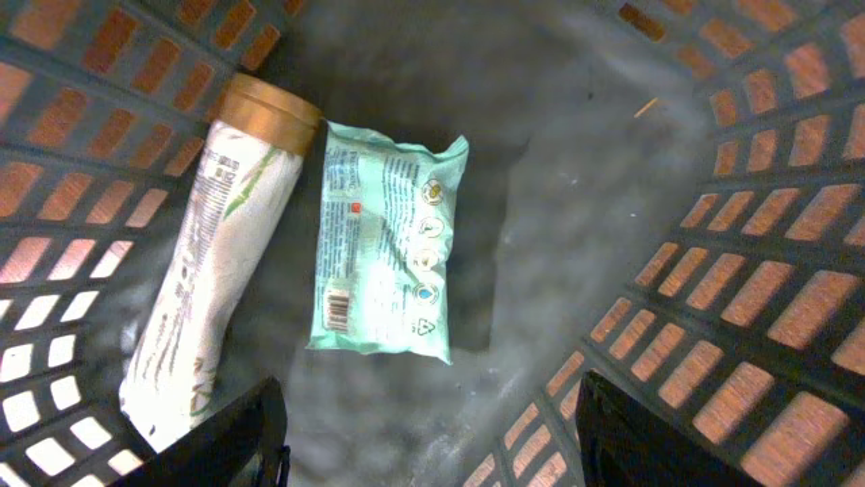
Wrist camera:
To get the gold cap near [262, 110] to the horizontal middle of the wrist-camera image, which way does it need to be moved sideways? Right.
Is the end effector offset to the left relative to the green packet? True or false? False.
